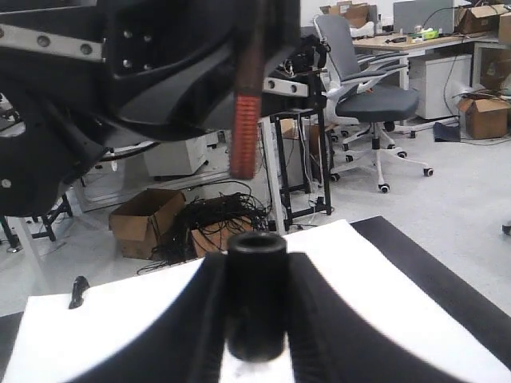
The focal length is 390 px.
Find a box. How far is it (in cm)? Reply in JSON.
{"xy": [144, 219], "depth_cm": 208.1}
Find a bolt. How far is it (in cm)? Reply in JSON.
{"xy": [43, 40], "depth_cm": 14.5}
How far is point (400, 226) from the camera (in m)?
2.180
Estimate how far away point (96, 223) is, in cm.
280.9
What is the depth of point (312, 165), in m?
2.716
